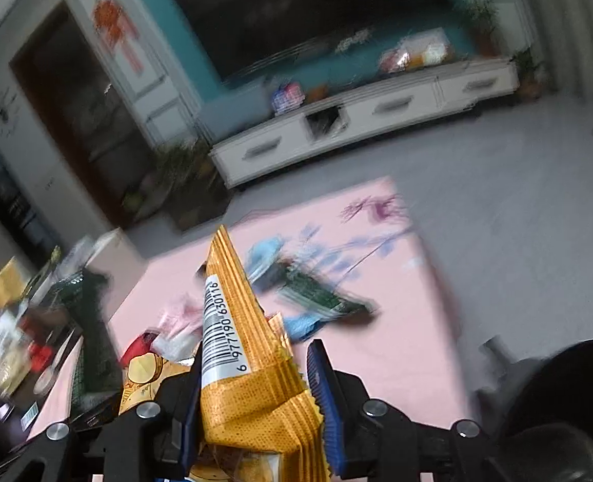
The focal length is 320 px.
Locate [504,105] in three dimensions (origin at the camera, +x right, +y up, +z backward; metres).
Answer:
(1.379, 0.911, -1.602)

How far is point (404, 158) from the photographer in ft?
5.05

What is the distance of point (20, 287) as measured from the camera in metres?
0.66

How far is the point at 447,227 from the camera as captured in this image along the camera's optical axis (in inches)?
40.14

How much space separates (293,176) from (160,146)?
3.530 feet

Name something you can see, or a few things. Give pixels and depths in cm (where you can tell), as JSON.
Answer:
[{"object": "crumpled yellow snack bag", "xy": [258, 399], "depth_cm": 7.9}, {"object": "dark round container", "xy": [587, 440]}]

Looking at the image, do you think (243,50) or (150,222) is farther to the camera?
(150,222)

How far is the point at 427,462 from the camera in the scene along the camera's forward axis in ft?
0.20

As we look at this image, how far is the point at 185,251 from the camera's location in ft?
2.19

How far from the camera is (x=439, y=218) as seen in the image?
1.07 meters

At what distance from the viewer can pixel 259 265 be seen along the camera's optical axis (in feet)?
1.37

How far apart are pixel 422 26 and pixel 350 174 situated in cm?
116.9

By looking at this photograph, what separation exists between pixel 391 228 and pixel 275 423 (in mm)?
401

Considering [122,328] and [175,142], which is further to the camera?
[175,142]

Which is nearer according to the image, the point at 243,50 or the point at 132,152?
the point at 243,50

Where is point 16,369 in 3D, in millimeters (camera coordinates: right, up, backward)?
(-671, -297, -485)

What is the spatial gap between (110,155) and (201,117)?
138.1 cm

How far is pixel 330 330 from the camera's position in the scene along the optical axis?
0.34 metres
